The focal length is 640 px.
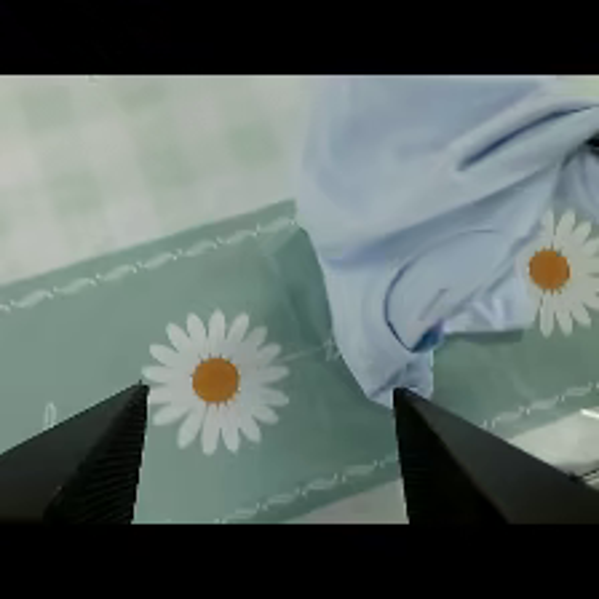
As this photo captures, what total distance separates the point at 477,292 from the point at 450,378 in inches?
3.12

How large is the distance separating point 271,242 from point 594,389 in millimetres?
313

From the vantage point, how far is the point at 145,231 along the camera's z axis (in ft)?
1.728

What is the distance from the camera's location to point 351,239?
547 mm

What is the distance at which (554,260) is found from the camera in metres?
0.579

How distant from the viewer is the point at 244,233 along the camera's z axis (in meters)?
0.538

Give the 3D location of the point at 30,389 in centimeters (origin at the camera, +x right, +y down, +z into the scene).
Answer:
(-19.2, 6.1, 49.7)

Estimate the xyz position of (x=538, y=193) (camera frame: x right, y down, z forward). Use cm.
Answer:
(23.7, -10.6, 58.7)

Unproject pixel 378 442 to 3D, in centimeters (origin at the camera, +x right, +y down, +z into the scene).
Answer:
(8.2, 11.0, 53.4)

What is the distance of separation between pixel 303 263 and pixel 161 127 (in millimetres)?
167

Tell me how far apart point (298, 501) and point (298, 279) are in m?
0.182

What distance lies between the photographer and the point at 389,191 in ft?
1.846

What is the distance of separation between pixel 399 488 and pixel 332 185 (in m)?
0.262

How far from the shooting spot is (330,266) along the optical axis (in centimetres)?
54.4

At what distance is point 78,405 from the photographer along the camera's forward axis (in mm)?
502

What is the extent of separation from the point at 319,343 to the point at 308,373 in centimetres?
2.6

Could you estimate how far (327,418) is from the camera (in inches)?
20.85

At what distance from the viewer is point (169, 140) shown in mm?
543
